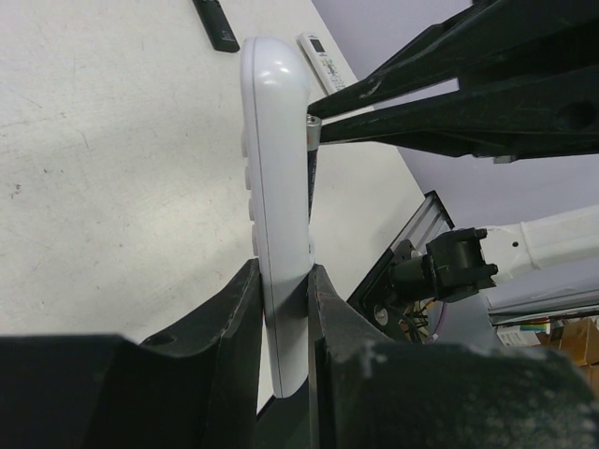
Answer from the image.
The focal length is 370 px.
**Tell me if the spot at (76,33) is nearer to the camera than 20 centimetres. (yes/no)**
No.

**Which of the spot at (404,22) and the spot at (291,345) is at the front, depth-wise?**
The spot at (291,345).

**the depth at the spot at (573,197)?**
65.1 centimetres.

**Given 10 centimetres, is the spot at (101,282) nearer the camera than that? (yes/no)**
No.

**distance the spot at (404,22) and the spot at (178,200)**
56.4 centimetres.

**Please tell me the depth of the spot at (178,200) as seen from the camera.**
35.7 centimetres.

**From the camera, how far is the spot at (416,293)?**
52.4 centimetres.

